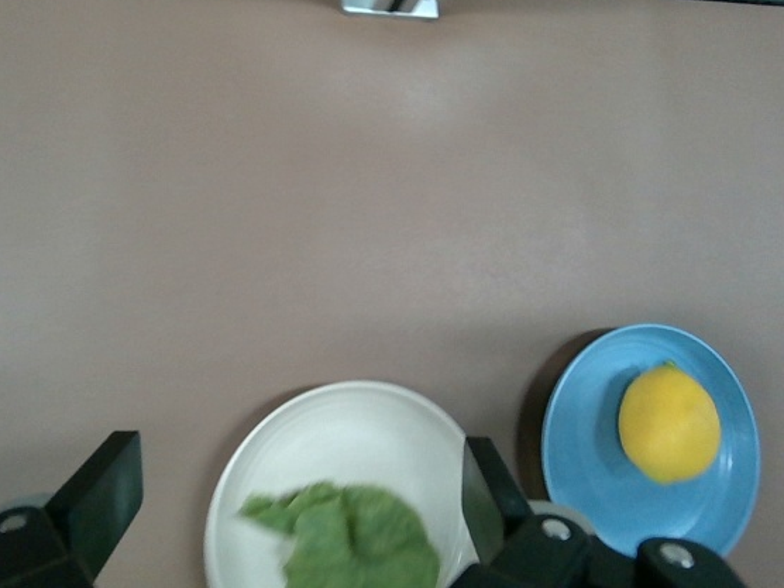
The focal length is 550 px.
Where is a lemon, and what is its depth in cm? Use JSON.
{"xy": [669, 426], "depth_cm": 40.2}
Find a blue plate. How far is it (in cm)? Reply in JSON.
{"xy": [591, 478], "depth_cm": 42.5}
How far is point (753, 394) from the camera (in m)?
0.483
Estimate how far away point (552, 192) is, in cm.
46.4
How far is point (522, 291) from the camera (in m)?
0.445
